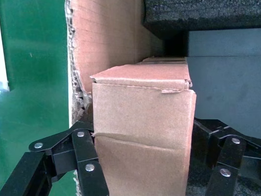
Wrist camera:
[INFO] the black foam block at [241, 3] or the small plain brown cardboard box at [142, 134] farther away: the black foam block
[INFO] pixel [149, 96] or pixel [257, 195] farther away: pixel [257, 195]
[INFO] pixel [150, 17] or pixel [145, 108] farther away: pixel [150, 17]
[INFO] pixel [173, 154] or pixel [236, 76] farther away: pixel [236, 76]
[INFO] pixel [130, 97] z distance from camera: 5.0 inches
[INFO] real distance the small plain brown cardboard box at [142, 134] to the black foam block at [241, 3]: 7.7 inches
